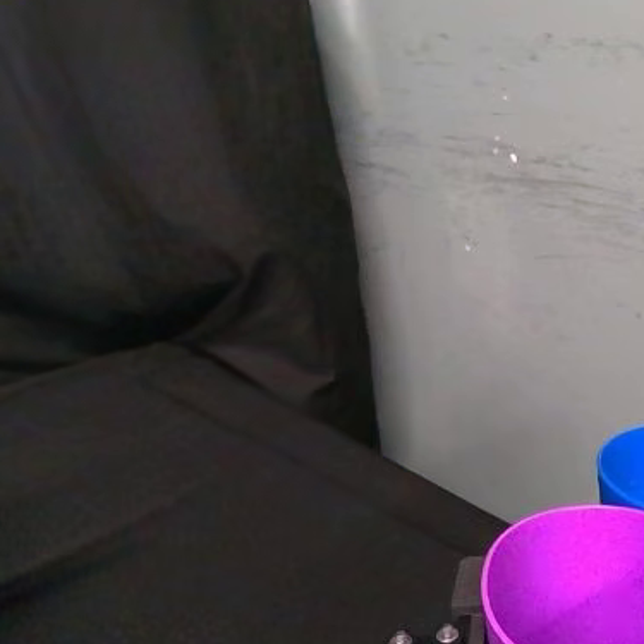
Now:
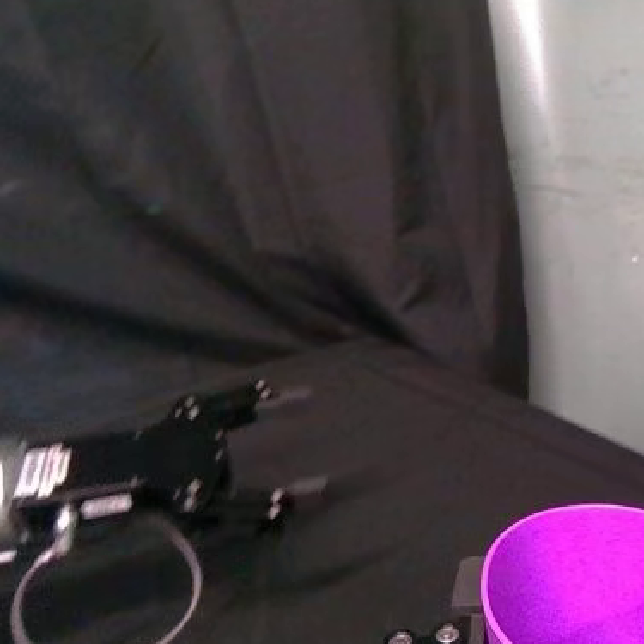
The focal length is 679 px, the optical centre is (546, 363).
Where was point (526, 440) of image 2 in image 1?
[319, 480]
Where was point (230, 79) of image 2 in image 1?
out of view
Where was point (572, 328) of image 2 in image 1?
[408, 321]
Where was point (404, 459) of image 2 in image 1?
[164, 514]
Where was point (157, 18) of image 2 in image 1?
out of view
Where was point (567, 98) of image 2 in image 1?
[386, 64]
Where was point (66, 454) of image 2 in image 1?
out of view
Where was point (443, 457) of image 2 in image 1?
[214, 509]
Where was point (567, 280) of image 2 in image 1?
[400, 269]
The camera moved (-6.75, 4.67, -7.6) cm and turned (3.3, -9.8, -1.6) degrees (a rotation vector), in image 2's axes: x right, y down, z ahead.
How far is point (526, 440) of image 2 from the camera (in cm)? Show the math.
Same point in image 1: (319, 480)
Lens distortion: small
Without the rotation = (319, 480) rotated by (-3.3, 9.8, 1.6) degrees = (437, 510)
Shift in x = 437 − 526 = -89 px
Pixels from centre = 437 − 546 = -109 px
Depth = (focal length × move right − pixels from centre × move ahead) / shift = (679 × (-6.75) − (-109) × (-7.6)) / (-89) = (-4583.25 − 828.4) / (-89) = -5411.65 / (-89) = 60.8 cm
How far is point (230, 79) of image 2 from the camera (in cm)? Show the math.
Same point in image 1: out of view, so can't triangulate
Estimated depth ≈ 69.0 cm
